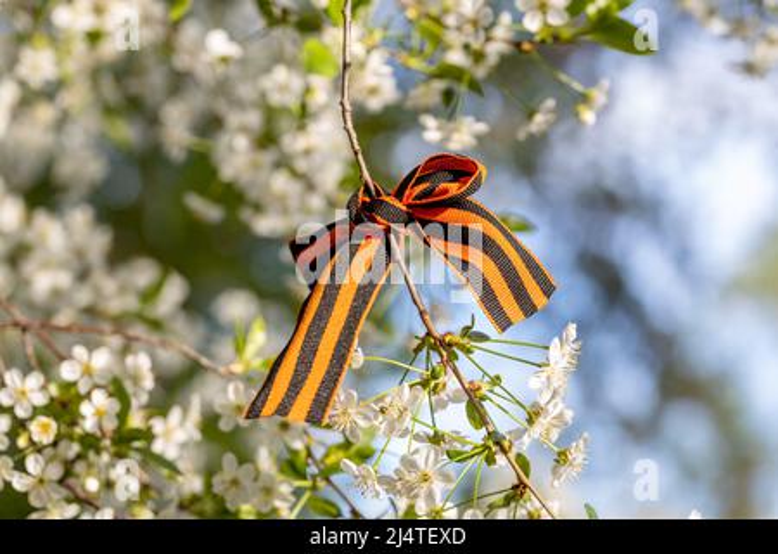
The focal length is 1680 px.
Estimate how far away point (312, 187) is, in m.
0.916
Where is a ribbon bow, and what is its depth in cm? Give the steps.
Location: (367, 272)
Endpoints: (246, 411), (488, 210)
Size in the image = sqrt((488 - 246)**2 + (411 - 210)**2) = 315 px
Physical size ~ 11.6 cm
Distance from the camera = focal length * physical size / size in the image = 1680 * 11.6 / 315 = 61.9 cm
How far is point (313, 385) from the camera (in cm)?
59.5
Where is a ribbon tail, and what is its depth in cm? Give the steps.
Location: (324, 334)
Endpoints: (282, 416), (381, 236)
Size in the image = sqrt((381 - 282)**2 + (416 - 236)**2) = 205 px
Physical size ~ 7.4 cm
Distance from the camera = focal length * physical size / size in the image = 1680 * 7.4 / 205 = 60.6 cm
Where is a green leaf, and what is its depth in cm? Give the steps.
Location: (616, 35)
Endpoints: (592, 25), (652, 51)
Size in the image = sqrt((652 - 592)**2 + (51 - 25)**2) = 65 px
Physical size ~ 2.9 cm
Distance from the camera = focal length * physical size / size in the image = 1680 * 2.9 / 65 = 75.0 cm
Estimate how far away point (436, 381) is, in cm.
60.1
